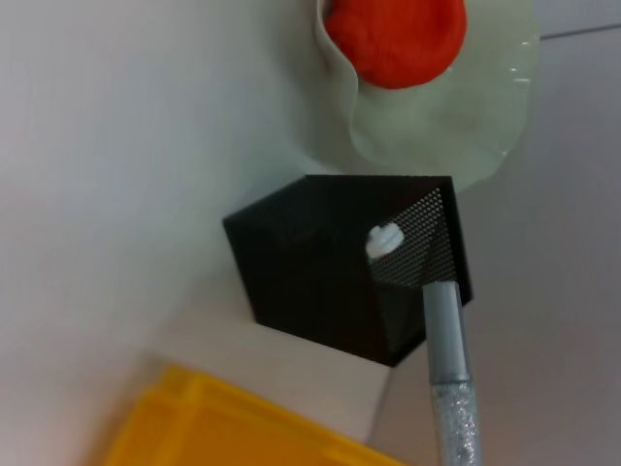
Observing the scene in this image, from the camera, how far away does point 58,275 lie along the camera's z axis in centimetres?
27.5

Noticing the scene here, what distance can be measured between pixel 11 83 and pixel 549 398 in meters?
0.35

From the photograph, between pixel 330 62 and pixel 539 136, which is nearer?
pixel 330 62

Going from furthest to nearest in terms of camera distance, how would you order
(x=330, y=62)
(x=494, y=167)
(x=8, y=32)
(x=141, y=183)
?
1. (x=494, y=167)
2. (x=330, y=62)
3. (x=141, y=183)
4. (x=8, y=32)

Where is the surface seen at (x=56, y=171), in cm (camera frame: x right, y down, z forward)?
(-11.9, -2.9, 27.1)

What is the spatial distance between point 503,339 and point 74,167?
0.984 feet

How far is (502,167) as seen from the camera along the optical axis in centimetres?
46.8

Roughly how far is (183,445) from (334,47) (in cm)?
23.2

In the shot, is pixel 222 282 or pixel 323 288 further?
pixel 222 282

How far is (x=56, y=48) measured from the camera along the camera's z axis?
26.6 centimetres

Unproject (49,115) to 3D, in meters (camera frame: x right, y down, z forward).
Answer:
(-0.120, -0.054, 0.266)

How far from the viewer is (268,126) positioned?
35.2 cm

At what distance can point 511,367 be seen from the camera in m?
0.41

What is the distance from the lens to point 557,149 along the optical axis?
441mm

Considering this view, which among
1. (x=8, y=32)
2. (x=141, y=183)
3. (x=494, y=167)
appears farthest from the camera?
(x=494, y=167)

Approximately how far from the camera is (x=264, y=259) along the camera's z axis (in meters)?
0.31

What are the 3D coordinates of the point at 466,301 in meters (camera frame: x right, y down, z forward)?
(0.080, 0.036, 0.318)

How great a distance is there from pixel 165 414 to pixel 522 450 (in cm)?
24.0

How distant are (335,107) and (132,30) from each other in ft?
0.43

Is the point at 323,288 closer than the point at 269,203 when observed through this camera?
Yes

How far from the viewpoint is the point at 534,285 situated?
16.34 inches

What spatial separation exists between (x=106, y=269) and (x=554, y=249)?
297mm

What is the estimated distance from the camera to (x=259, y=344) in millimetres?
364
